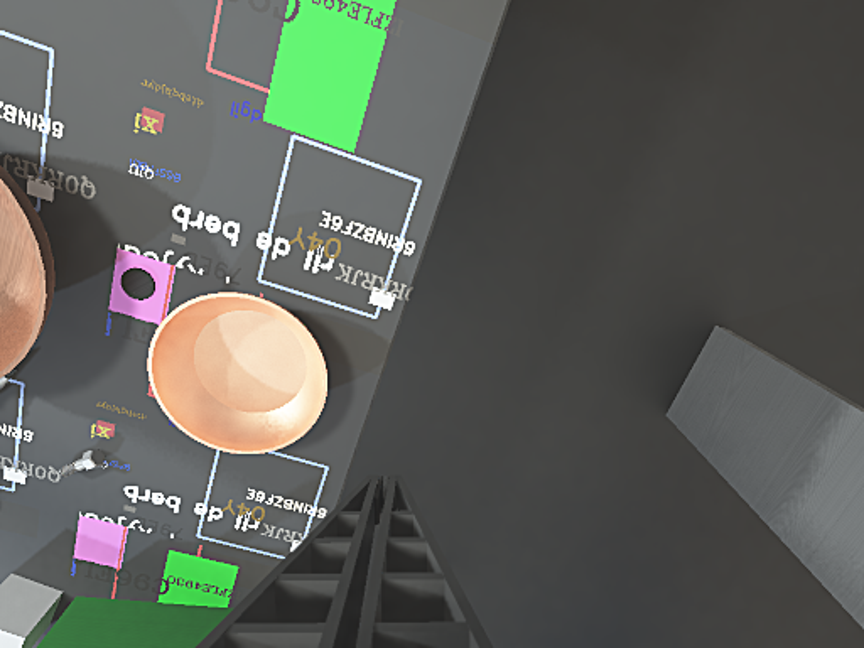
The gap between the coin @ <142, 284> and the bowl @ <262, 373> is 1.2 inches.
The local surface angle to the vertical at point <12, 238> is 88 degrees.
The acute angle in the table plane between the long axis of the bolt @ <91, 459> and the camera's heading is 69 degrees.
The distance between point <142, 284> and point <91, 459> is 5.5 inches.
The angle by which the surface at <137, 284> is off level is 0 degrees.
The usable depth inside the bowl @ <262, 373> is 0.9 inches.
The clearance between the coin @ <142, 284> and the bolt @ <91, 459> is 4.9 inches.
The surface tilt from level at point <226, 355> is 0 degrees.
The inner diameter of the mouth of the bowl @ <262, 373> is 4.3 inches.
